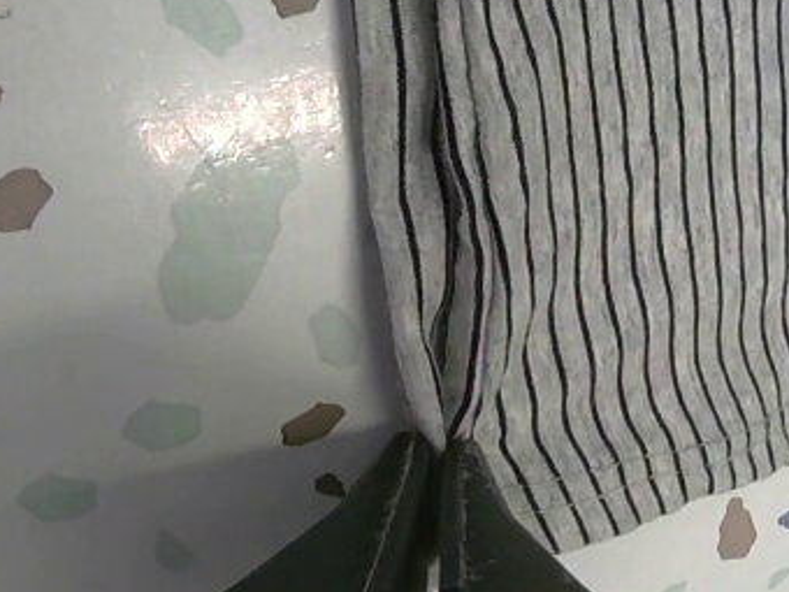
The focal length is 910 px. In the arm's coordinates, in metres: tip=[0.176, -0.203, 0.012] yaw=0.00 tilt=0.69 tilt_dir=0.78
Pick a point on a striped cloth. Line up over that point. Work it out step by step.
Striped cloth: at (741, 31)
Going straight down, the gripper lands at: (423, 444)
Error right in the picture ≈ 0.062 m
Error up in the picture ≈ 0.064 m
Picture right, in the arm's axes = (cos(yaw), sin(yaw)) = (cos(0.00), sin(0.00)) = (1.000, 0.000)
Picture up, in the arm's axes = (-sin(yaw), cos(yaw)) = (0.000, 1.000)
Move = error right × picture right + error up × picture up = 0.062 × (1.000, 0.000) + 0.064 × (0.000, 1.000) = (0.062, 0.064) m
Goal = tip + move = (0.176, -0.203) + (0.062, 0.064) = (0.238, -0.139) m
Length of the move = √(0.062² + 0.064²) = 0.089 m
Lined up before the move (within 0.02 m)? 0.089 ≥ 0.02, so no
